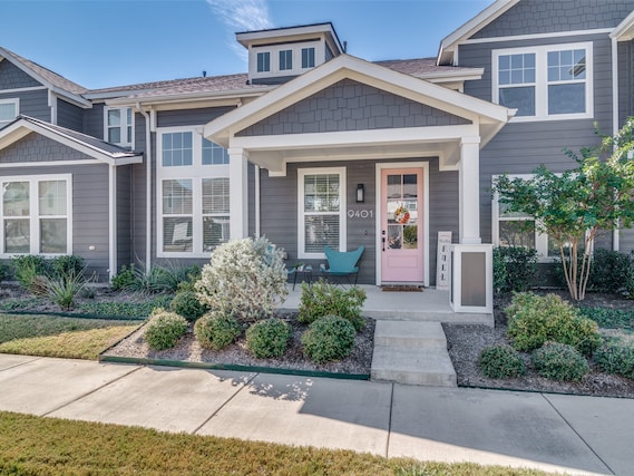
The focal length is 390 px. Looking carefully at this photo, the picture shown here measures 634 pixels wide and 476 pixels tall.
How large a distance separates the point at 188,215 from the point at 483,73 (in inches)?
275

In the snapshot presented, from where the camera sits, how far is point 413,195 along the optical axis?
7892 millimetres

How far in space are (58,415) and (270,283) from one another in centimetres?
257

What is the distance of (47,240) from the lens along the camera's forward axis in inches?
355

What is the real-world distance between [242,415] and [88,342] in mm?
3007

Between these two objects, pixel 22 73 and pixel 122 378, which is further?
pixel 22 73

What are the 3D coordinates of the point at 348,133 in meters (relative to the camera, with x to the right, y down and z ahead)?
(0.46, -1.53, 5.65)

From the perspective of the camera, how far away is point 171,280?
309 inches

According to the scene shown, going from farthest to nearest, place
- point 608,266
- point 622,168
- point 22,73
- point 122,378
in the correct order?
point 22,73
point 608,266
point 622,168
point 122,378

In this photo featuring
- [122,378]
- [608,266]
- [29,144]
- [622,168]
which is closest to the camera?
[122,378]

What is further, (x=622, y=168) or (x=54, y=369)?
(x=622, y=168)

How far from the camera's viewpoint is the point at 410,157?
7.73 m

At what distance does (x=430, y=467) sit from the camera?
252cm

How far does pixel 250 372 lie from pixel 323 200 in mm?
4565

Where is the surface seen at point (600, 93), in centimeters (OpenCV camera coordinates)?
(569, -291, 769)

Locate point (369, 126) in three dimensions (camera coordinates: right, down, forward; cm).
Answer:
(76, -162, 560)

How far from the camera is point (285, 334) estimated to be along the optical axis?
468 centimetres

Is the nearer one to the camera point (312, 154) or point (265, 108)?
point (265, 108)

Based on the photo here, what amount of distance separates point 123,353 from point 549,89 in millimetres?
8988

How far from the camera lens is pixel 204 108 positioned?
8.81 meters

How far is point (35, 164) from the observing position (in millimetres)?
8914

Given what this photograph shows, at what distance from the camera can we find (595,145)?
7.65 m

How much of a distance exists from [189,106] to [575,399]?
8680 mm
